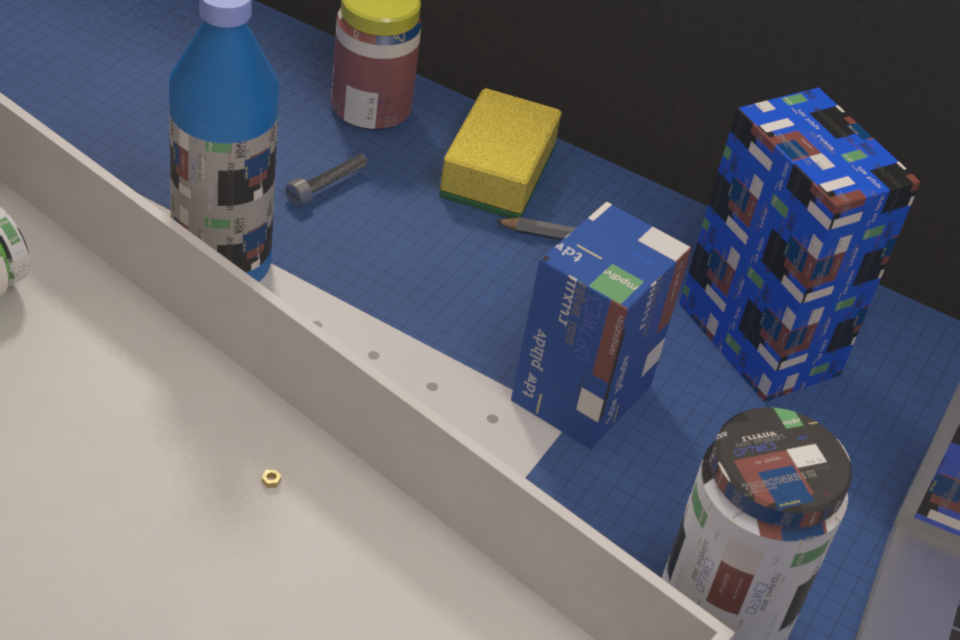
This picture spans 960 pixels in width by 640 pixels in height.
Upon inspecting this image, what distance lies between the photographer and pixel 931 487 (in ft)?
3.002

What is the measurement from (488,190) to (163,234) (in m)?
0.249

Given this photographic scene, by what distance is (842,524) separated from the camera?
94.8 centimetres

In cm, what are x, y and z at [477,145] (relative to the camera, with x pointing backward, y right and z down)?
(-111.1, -0.2, -12.4)

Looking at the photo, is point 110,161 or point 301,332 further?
point 110,161

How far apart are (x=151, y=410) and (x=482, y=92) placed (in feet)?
1.215

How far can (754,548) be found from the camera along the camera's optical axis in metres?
0.773

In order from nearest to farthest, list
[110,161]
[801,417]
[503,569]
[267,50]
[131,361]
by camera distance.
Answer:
[801,417]
[503,569]
[131,361]
[110,161]
[267,50]

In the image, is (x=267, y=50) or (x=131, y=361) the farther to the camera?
(x=267, y=50)

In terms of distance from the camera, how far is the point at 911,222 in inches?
46.80

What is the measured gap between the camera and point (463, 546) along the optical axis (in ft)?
2.939

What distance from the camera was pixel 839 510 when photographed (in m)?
0.781

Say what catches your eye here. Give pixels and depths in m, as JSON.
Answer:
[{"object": "jar", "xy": [375, 61], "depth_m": 1.118}, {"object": "bolt", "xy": [306, 189], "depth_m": 1.084}]

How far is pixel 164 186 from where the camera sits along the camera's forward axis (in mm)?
1093

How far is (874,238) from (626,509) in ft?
0.727

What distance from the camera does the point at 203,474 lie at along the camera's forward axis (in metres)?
0.909

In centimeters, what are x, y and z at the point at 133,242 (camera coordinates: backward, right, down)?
(-98.9, -21.9, -4.9)

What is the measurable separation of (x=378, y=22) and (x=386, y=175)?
0.360ft
